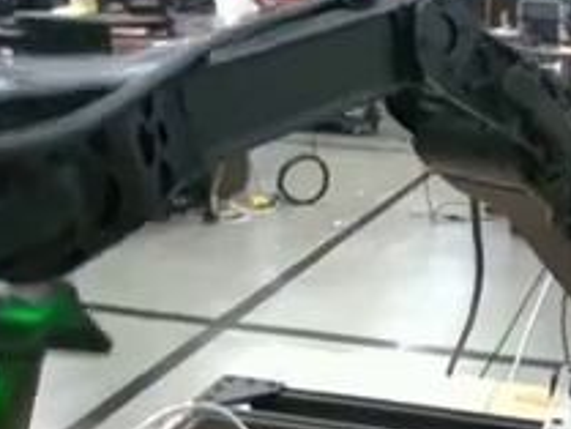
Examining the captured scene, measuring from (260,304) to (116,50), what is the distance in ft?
4.289

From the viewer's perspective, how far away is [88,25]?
152.90 inches

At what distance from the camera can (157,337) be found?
3009 millimetres

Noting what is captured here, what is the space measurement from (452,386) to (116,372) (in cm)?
210.1

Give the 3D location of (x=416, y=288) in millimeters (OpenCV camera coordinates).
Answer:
(502, 279, 3374)

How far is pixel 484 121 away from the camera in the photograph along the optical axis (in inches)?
16.34

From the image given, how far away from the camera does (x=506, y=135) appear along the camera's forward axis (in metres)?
0.421

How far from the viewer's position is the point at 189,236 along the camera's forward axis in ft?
13.558

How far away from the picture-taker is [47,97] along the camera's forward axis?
280mm

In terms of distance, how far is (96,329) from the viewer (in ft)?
0.981

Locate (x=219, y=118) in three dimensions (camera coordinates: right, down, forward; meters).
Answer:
(-0.020, -0.031, 0.316)

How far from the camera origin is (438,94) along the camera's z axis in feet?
1.298

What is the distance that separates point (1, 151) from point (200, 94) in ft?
0.241

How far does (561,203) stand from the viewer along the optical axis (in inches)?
18.01

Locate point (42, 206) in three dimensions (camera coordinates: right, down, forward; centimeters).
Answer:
(-6.4, -0.1, 26.6)

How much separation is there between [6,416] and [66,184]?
0.230 feet

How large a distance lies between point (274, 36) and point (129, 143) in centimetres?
8.4
